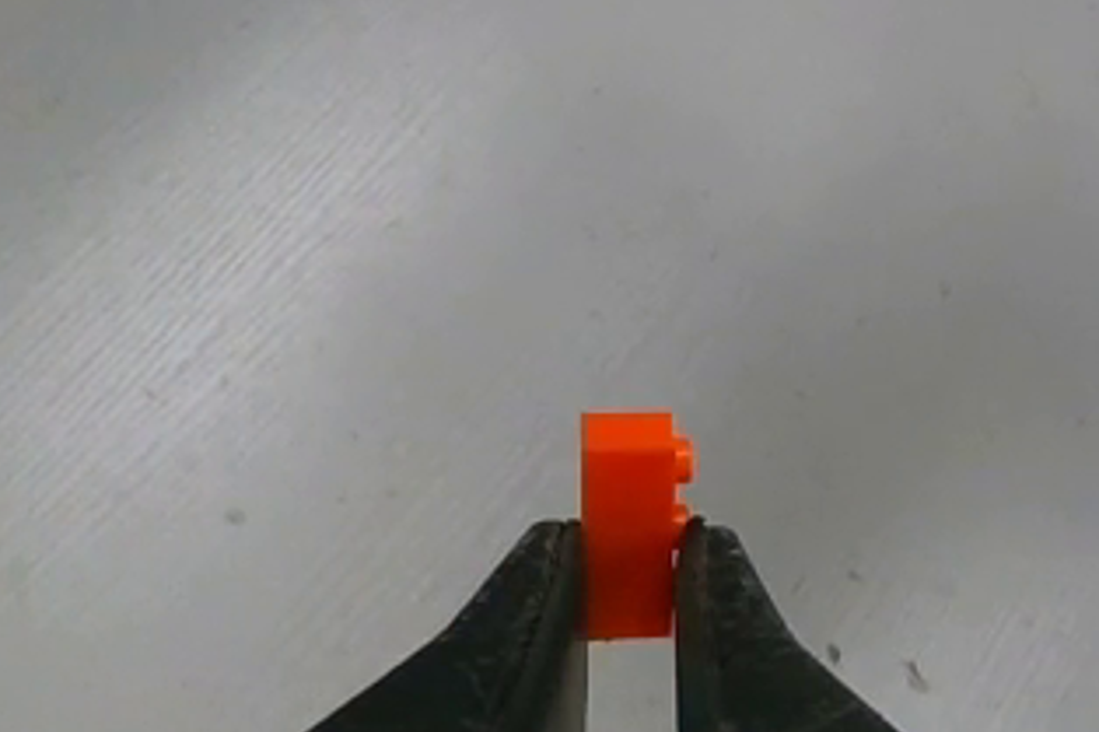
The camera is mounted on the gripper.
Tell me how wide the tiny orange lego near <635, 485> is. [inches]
0.4 inches
